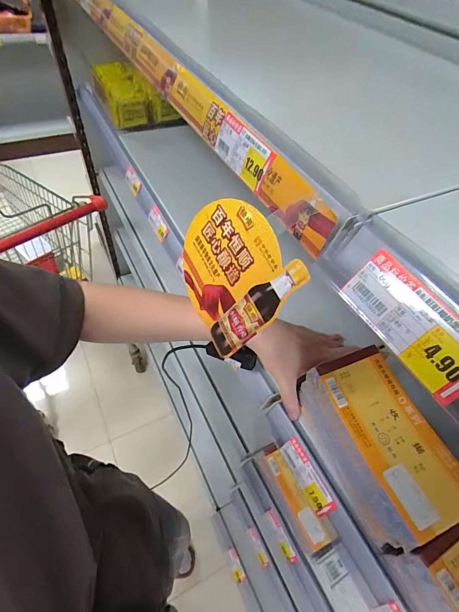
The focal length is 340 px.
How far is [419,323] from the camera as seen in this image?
190 millimetres

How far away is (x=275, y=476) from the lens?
61.6 centimetres

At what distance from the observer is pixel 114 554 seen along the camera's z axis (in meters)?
0.369

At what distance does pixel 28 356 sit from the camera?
35.8 cm

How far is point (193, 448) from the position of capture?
3.767ft

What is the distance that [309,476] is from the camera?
1.355 feet

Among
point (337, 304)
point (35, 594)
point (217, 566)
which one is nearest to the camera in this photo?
point (35, 594)

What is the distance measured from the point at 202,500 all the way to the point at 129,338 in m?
0.950

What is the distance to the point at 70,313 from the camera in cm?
45.4

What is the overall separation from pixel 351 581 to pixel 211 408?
21.03 inches

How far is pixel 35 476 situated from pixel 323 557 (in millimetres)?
506

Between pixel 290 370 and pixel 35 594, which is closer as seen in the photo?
pixel 35 594

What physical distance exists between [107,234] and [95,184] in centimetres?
28.4

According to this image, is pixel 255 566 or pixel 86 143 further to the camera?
pixel 86 143

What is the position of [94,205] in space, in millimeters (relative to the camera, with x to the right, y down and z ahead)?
(-374, -278, 927)

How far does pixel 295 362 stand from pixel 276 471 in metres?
0.310

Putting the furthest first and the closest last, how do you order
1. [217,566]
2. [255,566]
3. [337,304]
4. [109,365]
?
[109,365] → [217,566] → [255,566] → [337,304]

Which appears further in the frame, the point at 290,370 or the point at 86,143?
the point at 86,143

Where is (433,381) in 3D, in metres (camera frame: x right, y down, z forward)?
(0.113, 0.041, 0.185)

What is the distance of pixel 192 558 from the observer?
1.158m

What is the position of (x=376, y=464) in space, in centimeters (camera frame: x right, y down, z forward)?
(14.0, 15.1, 31.9)

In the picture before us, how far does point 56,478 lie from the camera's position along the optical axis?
0.289m

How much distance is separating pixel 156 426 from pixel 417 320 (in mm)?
1440
